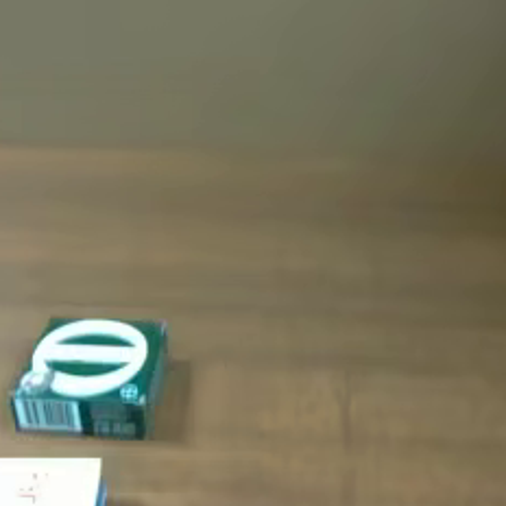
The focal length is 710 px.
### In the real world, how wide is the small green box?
2.6 inches

